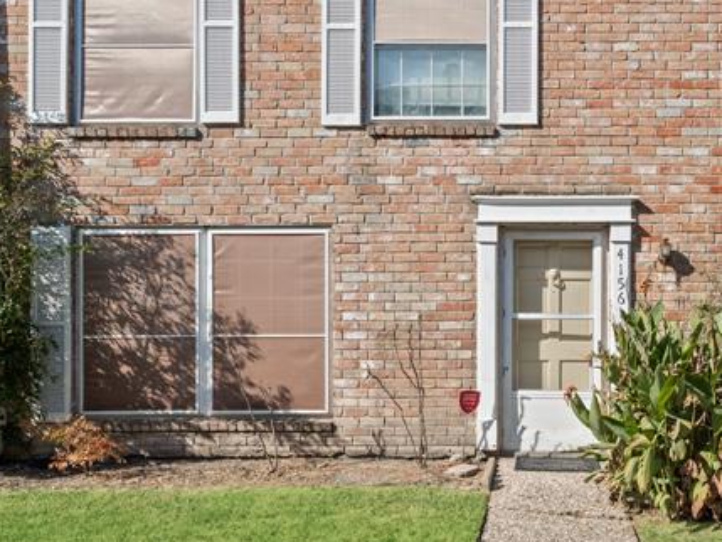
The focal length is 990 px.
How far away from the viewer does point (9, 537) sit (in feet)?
22.4

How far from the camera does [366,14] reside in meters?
9.39

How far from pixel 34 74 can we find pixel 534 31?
460 cm

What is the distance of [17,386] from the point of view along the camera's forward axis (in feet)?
30.6

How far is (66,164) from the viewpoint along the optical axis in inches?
386

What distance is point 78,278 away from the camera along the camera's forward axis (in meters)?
9.78

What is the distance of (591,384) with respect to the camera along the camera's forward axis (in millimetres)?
8963

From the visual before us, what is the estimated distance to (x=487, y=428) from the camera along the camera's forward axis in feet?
29.6

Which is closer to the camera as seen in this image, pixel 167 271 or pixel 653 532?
pixel 653 532

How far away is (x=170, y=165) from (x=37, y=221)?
1.30 metres

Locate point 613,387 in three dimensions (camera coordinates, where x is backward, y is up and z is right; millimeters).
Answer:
(-7979, -974, 2092)

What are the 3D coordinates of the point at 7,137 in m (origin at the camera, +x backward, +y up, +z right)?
(-9.95, 1.22, -3.17)

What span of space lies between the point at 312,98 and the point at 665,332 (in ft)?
14.0

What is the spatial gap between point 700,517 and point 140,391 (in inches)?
212

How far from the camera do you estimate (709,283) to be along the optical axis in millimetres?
8566

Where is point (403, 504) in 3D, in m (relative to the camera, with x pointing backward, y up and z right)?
(-7.39, -1.74, 0.32)

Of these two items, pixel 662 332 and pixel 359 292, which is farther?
pixel 359 292

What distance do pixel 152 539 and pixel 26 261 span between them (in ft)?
12.1

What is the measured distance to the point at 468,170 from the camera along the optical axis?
9118mm

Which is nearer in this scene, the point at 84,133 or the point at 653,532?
the point at 653,532

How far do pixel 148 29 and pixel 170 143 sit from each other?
1.10m
